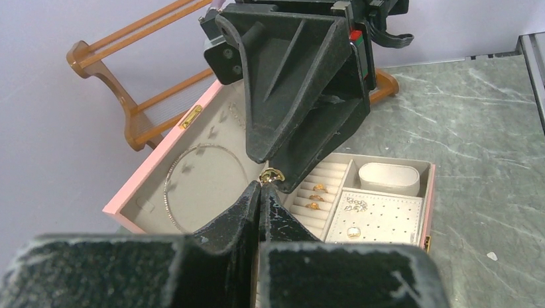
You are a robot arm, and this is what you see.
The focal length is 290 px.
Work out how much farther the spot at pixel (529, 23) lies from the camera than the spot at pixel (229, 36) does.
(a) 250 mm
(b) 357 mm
(b) 357 mm
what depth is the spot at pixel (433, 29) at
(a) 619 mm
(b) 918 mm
(a) 619 mm
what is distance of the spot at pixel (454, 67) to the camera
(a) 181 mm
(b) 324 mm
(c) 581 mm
(c) 581 mm
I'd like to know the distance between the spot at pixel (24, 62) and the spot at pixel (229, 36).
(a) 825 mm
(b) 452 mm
(b) 452 mm
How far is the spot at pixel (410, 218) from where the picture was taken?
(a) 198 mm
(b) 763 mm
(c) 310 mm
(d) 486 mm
(c) 310 mm
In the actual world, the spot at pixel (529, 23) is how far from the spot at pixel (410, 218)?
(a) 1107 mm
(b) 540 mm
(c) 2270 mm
(b) 540 mm
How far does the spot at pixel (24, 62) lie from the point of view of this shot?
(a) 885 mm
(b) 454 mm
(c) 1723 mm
(b) 454 mm
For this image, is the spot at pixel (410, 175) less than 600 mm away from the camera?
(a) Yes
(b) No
(a) Yes
